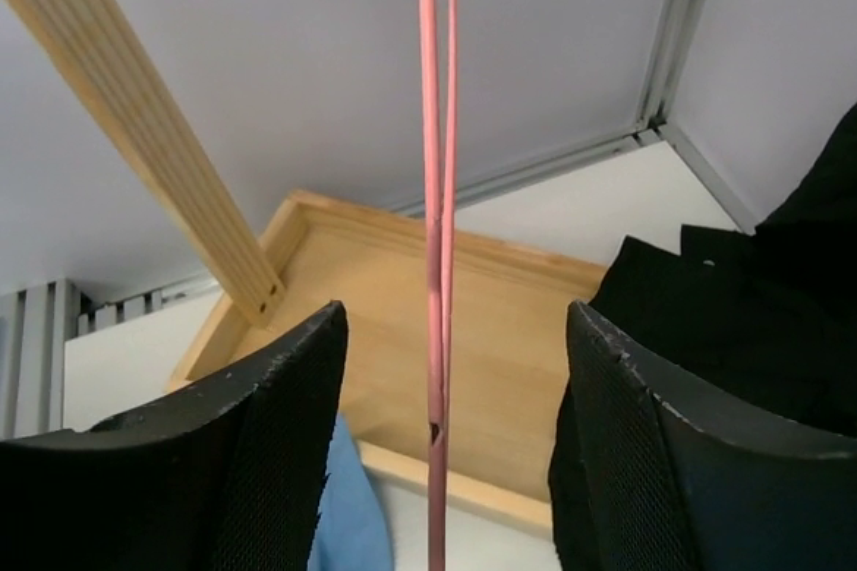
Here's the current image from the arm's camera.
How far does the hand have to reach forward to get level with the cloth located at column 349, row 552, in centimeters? 1.8 cm
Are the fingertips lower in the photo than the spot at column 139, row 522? No
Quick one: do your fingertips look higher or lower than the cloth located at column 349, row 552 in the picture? Higher
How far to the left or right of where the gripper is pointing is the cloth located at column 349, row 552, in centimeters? Left by 9.1 cm
